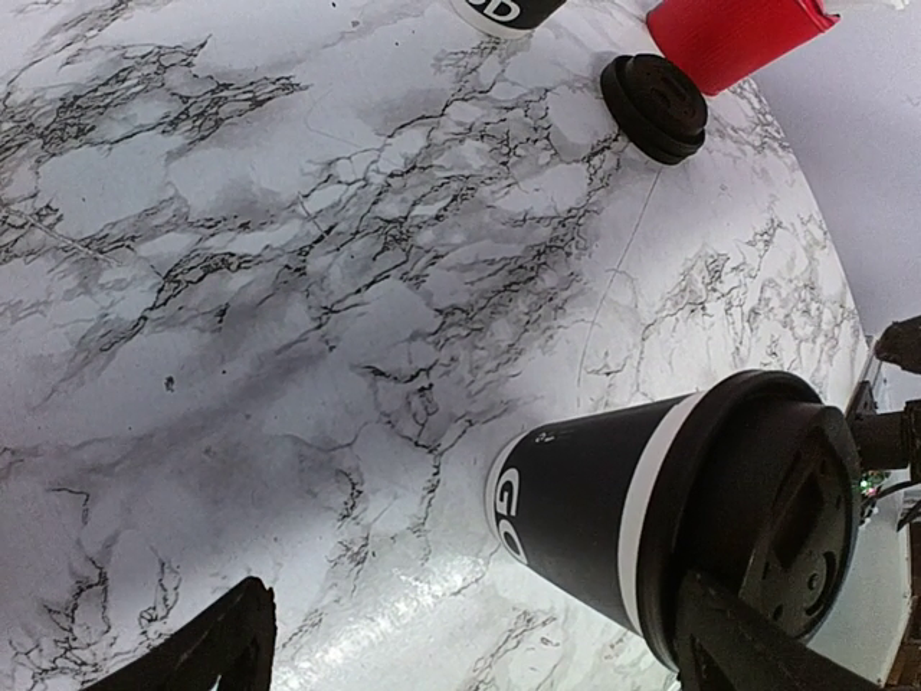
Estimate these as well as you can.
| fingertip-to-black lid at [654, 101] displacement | Right 12.1 centimetres, up 12.5 centimetres, forward 26.0 centimetres. |
